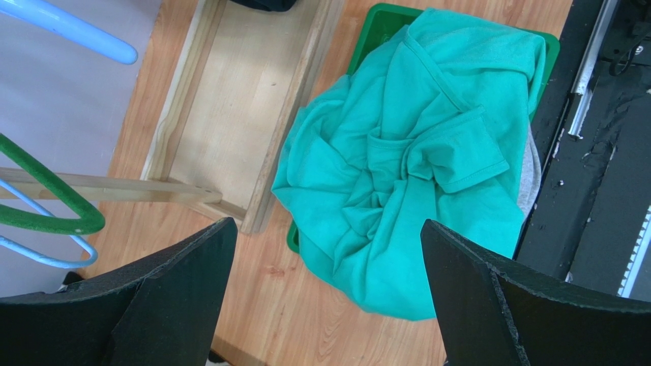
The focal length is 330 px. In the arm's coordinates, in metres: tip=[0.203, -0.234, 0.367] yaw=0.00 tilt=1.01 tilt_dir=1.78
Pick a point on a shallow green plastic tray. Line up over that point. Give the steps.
Shallow green plastic tray: pixel (389, 17)
Going straight down, the gripper lands at: (386, 223)
Gap right in the image ≈ -0.012 m
Gap up in the image ≈ 0.289 m
Image right, in the arm's axes = (cos(yaw), sin(yaw)) = (cos(0.00), sin(0.00)) = (1.000, 0.000)
Image up, in the arm's axes = (-sin(yaw), cos(yaw)) = (0.000, 1.000)
Move = gap right × image right + gap up × image up = -0.012 × (1.000, 0.000) + 0.289 × (0.000, 1.000) = (-0.012, 0.289) m
New position = tip + move = (0.203, -0.234) + (-0.012, 0.289) = (0.191, 0.055) m
Length of the move = √((-0.012)² + 0.289²) = 0.289 m
Lined up before moving (within 0.02 m)? 0.289 ≥ 0.02, so no
